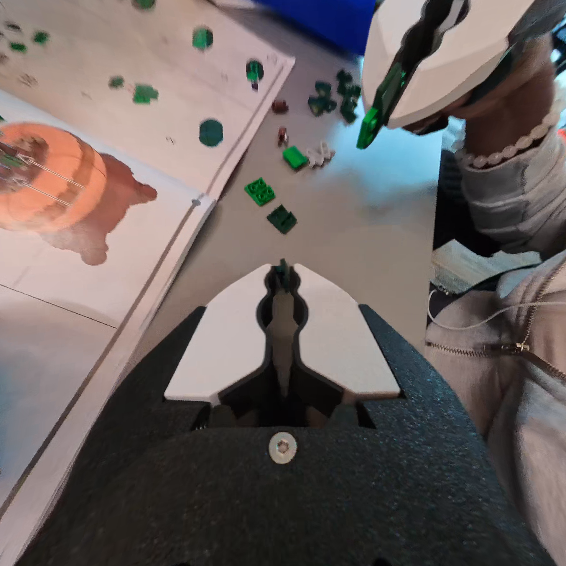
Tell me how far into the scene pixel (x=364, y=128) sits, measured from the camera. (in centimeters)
11.1cm.
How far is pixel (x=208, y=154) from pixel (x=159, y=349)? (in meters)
0.140m.
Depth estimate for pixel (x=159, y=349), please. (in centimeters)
7.7cm.
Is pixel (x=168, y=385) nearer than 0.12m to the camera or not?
Yep.
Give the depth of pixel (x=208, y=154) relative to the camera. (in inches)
6.4in.
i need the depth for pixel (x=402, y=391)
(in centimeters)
6.4cm.
